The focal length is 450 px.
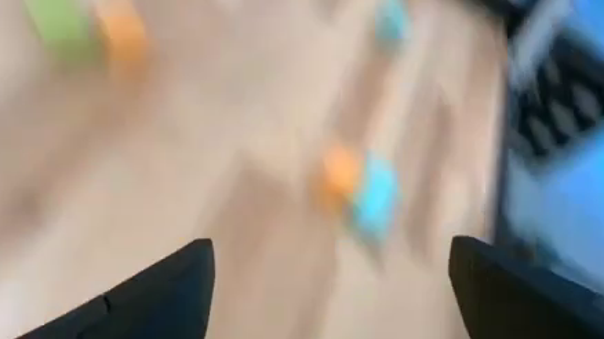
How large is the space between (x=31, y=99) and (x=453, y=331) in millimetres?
361

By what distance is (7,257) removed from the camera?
25.4 centimetres

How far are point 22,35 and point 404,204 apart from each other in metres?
0.338

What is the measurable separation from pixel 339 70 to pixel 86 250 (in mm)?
296

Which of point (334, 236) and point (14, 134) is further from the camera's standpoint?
point (334, 236)

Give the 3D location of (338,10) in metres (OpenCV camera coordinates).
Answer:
(0.041, -0.181, 0.512)

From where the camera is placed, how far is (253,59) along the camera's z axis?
41.8 centimetres

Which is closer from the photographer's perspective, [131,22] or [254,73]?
[131,22]

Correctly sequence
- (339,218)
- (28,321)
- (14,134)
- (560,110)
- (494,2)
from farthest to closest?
1. (560,110)
2. (494,2)
3. (339,218)
4. (14,134)
5. (28,321)

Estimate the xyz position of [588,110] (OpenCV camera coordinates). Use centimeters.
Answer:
(44.1, -9.0, 69.8)

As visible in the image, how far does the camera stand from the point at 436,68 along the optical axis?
534 mm

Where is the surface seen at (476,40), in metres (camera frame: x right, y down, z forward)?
(0.234, -0.173, 0.609)

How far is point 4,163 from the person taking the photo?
0.280 meters

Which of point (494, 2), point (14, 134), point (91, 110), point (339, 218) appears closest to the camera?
point (14, 134)

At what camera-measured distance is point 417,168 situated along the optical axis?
17.05 inches

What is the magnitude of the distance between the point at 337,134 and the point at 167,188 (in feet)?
0.547

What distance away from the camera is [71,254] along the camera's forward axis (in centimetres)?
26.9

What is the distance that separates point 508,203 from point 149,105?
1.185 ft

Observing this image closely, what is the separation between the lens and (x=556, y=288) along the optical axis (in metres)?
0.077

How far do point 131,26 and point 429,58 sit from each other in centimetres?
34.6

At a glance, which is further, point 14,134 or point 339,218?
point 339,218

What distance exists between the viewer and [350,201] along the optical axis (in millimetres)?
366

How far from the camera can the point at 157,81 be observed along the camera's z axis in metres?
0.360
